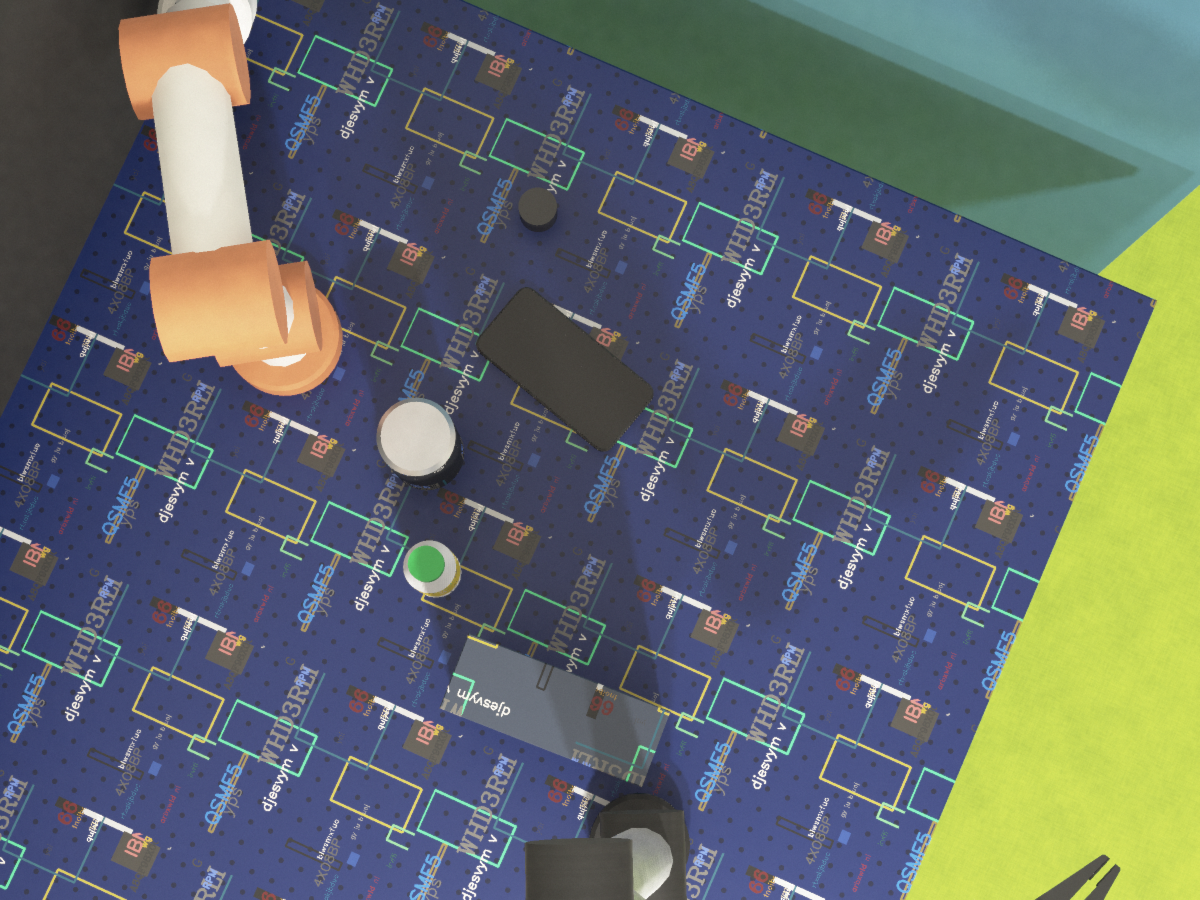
Q1. Can you tell how far the phone at [564, 369] is from the camera?
A1. The phone at [564, 369] sits about 1.88 meters away.

Q2. I'd like to know the distance between the phone at [564, 369] and the box at [555, 710].
A2. roughly 0.36 meters

Q3. Kindly provide the distance between the cylinder at [538, 209] and the can at [420, 443].
A3. Around 0.26 meters, point to point.

Q4. does the camera sit more than 3.6 meters from the can at [420, 443]
A4. nope

Q5. Could you tell me how far apart the spot at pixel [458, 572] and the spot at pixel [496, 321] really are?
A5. About 0.23 meters, straight-line.

Q6. From where this photo was taken, how far away is the cylinder at [538, 209]?
A6. Its depth is about 1.88 meters.

Q7. Which one is more in the foreground, the spot at pixel [382, 817] or the spot at pixel [1024, 865]?
A7. Should be the spot at pixel [382, 817].

Q8. So how far away from us is the box at [555, 710] in this picture?
A8. About 1.65 meters from the camera.

